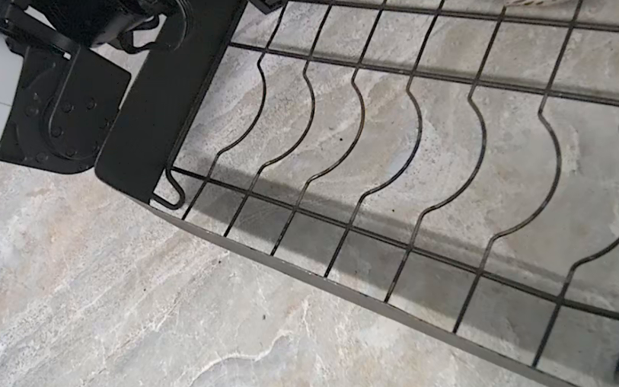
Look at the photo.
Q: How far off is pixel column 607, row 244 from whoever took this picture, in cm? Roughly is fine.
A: 24 cm
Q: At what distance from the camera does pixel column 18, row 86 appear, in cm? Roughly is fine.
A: 26 cm
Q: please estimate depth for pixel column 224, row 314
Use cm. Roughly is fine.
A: 32 cm
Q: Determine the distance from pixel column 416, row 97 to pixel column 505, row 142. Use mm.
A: 60 mm
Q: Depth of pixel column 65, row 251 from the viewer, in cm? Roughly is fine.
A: 40 cm
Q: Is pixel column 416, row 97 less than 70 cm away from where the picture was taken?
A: yes
